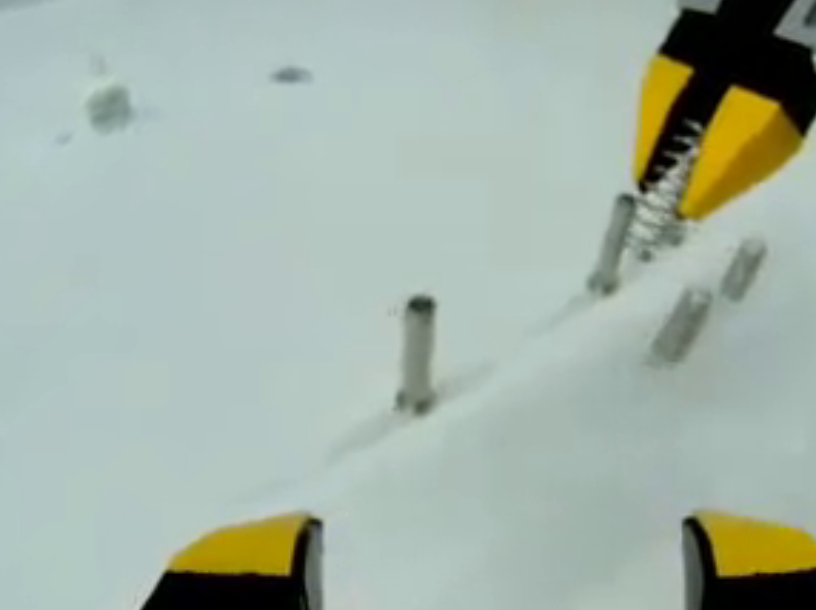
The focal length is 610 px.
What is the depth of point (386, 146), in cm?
42.2
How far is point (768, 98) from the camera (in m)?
0.17
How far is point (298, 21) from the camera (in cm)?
63.0
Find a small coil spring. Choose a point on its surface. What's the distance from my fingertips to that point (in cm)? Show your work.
Where the fingertips would meet: pixel (510, 522), depth ≈ 11.6 cm
Small coil spring: pixel (657, 226), depth ≈ 20.1 cm
Ahead = object depth - fingertip depth = 20.1 - 11.6 = 8.5 cm
Right of the fingertips ≈ 5.2 cm
Down from the fingertips ≈ -6.3 cm
Distance = sqrt(ahead^2 + right^2 + down^2) = sqrt(8.5^2 + 5.2^2 + (-6.3)^2) = 11.8 cm
